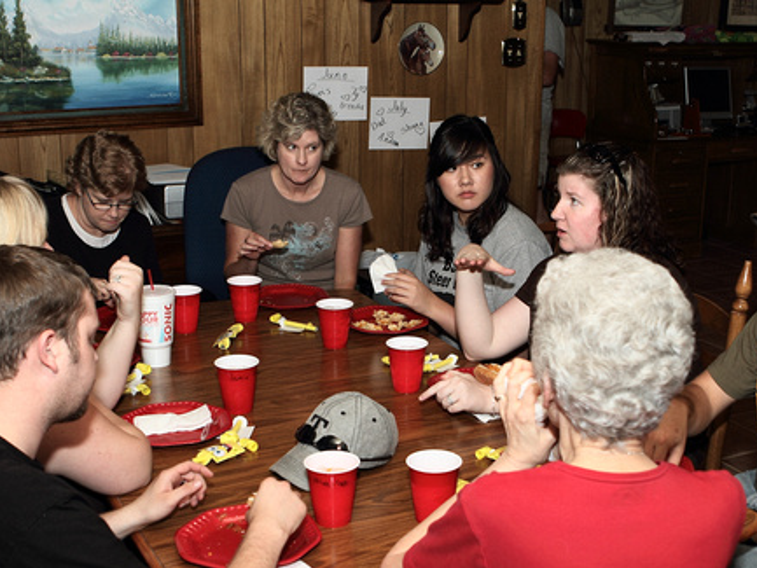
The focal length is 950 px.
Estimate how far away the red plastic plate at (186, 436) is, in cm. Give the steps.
Opposite edges: (129, 422), (228, 413)
True size ≈ 20.6 cm
Apparent size = sqrt((228 - 129)^2 + (422 - 413)^2) = 99 px
Depth = focal length * true size / apparent size = 950 * 20.6 / 99 = 197.7 cm
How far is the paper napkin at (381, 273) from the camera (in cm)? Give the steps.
Opposite edges: (395, 259), (373, 292)
True size ≈ 11.0 cm
Apparent size = sqrt((395 - 373)^2 + (292 - 259)^2) = 40 px
Depth = focal length * true size / apparent size = 950 * 11.0 / 40 = 261.2 cm
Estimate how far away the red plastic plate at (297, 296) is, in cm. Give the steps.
Opposite edges: (259, 297), (328, 294)
True size ≈ 21.1 cm
Apparent size = sqrt((328 - 259)^2 + (297 - 294)^2) = 69 px
Depth = focal length * true size / apparent size = 950 * 21.1 / 69 = 290.5 cm
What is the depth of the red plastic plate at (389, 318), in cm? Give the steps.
Opposite edges: (350, 320), (428, 320)
True size ≈ 22.4 cm
Apparent size = 428 - 350 = 78 px
Depth = focal length * true size / apparent size = 950 * 22.4 / 78 = 272.8 cm
